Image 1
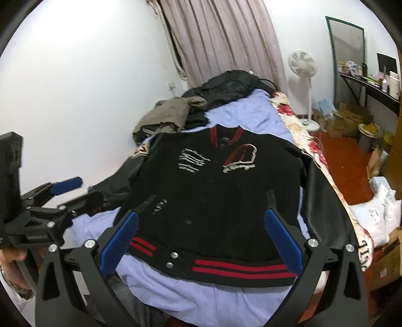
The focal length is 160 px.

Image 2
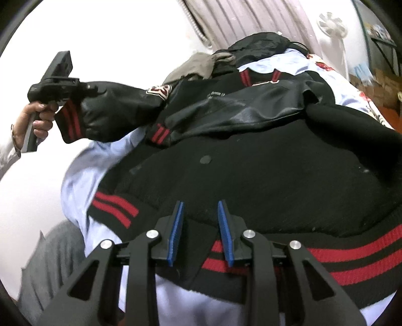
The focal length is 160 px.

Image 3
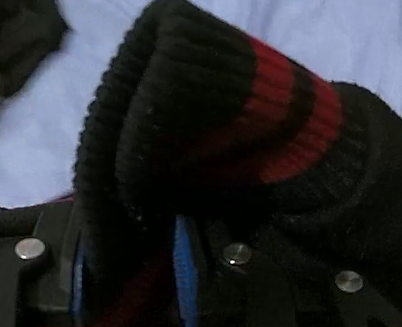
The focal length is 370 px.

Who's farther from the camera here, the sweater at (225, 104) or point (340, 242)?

point (340, 242)

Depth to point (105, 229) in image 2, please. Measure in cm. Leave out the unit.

19.0

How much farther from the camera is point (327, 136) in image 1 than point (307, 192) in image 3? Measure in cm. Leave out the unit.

117.5

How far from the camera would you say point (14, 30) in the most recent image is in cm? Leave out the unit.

47.4

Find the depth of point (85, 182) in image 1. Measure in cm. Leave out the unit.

70.4

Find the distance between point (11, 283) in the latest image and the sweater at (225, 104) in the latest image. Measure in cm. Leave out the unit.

5.7

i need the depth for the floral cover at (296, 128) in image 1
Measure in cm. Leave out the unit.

79.2

